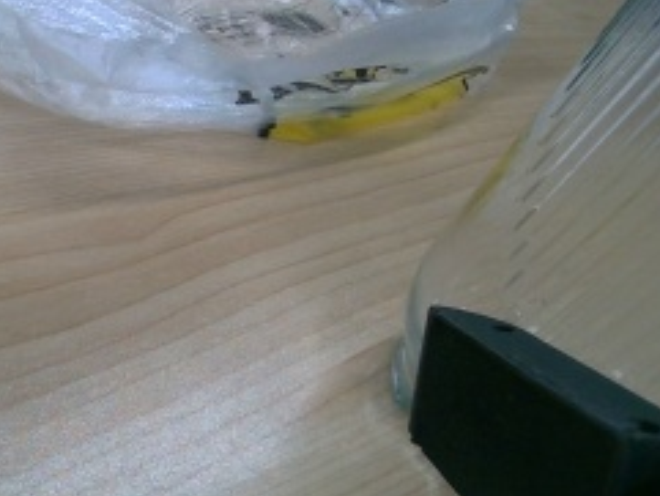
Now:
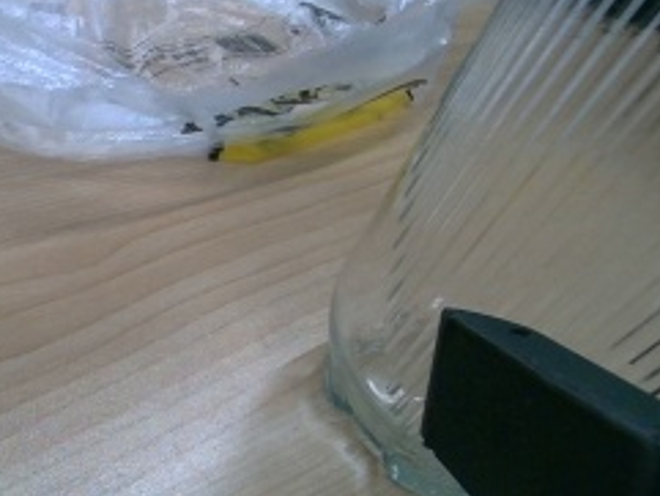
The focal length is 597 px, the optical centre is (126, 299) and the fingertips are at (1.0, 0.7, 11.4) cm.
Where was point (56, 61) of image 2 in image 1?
[112, 10]
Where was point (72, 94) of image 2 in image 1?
[129, 47]
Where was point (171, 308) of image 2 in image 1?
[223, 290]
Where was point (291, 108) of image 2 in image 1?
[349, 86]
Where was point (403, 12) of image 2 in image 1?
out of view
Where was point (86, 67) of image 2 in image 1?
[145, 18]
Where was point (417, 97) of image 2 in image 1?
[472, 87]
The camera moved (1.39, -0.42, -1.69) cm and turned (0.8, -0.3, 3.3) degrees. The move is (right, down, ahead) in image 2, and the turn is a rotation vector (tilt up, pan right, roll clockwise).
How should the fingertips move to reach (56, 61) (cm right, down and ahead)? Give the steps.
Match in image 1: (112, 10)
Lens distortion: small
Corrected for the turn = (112, 10) rotated by (-0.8, 0.3, -3.3) degrees = (99, 21)
Disparity in x = 99 - 56 = 43 px
Pixels from centre = 99 - 126 = -27 px
Depth = (focal length * move right - pixels from centre * move ahead) / disparity = (597 * 1.39 - (-27) * (-1.69)) / 43 = (829.83 - 45.63) / 43 = 784.2 / 43 = 18.2 cm
Right of the camera = (x - centre x) * depth / focal length = (56 - 126) * 18.2 / 597 = -2.1 cm
Down from the camera = (y - centre y) * depth / focal length = (61 - 299) * 18.2 / 597 = -7.3 cm
Offset = (right, down, depth) - fingertips = (-2.1, -7.3, 18.2) - (1.0, 0.7, 11.4) = (-3.1, -8.0, 6.8) cm
Would closing now pinch that exact spot? no
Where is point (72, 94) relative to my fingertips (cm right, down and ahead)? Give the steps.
Match in image 1: (129, 47)
Lens distortion: small
Corrected for the turn = (129, 47) rotated by (-0.8, 0.3, -3.3) degrees = (118, 57)
Disparity in x = 118 - 72 = 46 px
Pixels from centre = 118 - 126 = -8 px
Depth = (focal length * move right - pixels from centre * move ahead) / disparity = (597 * 1.39 - (-8) * (-1.69)) / 46 = (829.83 - 13.52) / 46 = 816.31 / 46 = 17.7 cm
Right of the camera = (x - centre x) * depth / focal length = (72 - 126) * 17.7 / 597 = -1.6 cm
Down from the camera = (y - centre y) * depth / focal length = (94 - 299) * 17.7 / 597 = -6.1 cm
Offset = (right, down, depth) - fingertips = (-1.6, -6.1, 17.7) - (1.0, 0.7, 11.4) = (-2.6, -6.8, 6.3) cm
Would closing now pinch that exact spot? no
